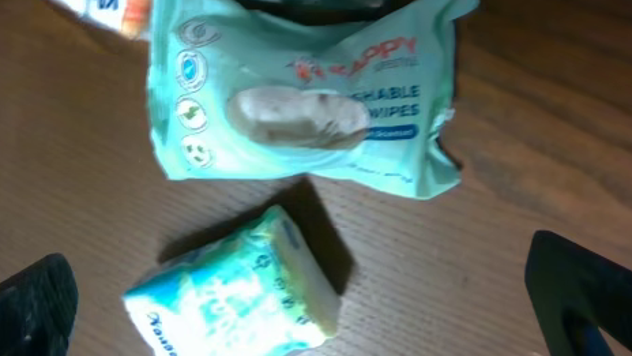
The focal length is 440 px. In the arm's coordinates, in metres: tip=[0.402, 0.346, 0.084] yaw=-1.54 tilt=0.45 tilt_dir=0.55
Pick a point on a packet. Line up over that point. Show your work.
Packet: at (285, 98)
Where the gripper would land: (339, 198)
Error right in the picture ≈ -0.015 m
Error up in the picture ≈ 0.040 m
Picture right, in the arm's axes = (cos(yaw), sin(yaw)) = (cos(-1.54), sin(-1.54)) = (0.031, -1.000)
Picture up, in the arm's axes = (-sin(yaw), cos(yaw)) = (1.000, 0.031)
Move = error right × picture right + error up × picture up = -0.015 × (0.031, -1.000) + 0.040 × (1.000, 0.031) = (0.040, 0.016) m
Target = tip + move = (0.402, 0.346) + (0.040, 0.016) = (0.442, 0.362) m
Length of the move = √(0.040² + 0.016²) = 0.043 m
Already lined up (within 0.02 m)? 0.043 ≥ 0.02, so no
